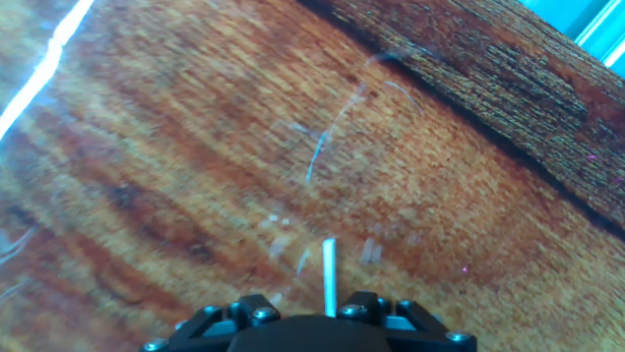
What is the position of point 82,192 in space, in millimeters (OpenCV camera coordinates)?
(-142, 10, 287)

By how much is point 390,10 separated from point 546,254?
159 millimetres

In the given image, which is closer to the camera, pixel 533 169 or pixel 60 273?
pixel 533 169

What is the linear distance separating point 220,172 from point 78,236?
104 mm

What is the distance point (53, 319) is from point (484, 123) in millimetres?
301

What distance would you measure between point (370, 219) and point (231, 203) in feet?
0.27

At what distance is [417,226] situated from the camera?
0.866 ft

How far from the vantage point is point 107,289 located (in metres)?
0.30

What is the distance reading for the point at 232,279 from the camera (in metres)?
0.29

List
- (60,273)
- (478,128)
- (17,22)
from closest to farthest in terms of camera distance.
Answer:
(478,128), (17,22), (60,273)

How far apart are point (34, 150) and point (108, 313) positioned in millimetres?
115

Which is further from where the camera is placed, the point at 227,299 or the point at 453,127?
the point at 227,299

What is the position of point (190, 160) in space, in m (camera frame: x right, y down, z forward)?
(-0.072, -0.009, 0.274)

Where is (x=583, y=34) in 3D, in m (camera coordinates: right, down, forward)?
(0.137, -0.072, 0.231)

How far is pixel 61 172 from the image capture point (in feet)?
0.94

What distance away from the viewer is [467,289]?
26.8cm

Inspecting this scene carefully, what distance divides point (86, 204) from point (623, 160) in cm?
30.9

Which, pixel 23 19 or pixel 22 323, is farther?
pixel 22 323

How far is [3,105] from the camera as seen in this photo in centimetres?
28.1

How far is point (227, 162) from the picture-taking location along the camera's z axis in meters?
0.27

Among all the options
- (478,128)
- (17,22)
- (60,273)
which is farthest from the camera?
(60,273)

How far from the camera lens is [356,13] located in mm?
242

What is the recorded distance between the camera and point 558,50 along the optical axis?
0.23m
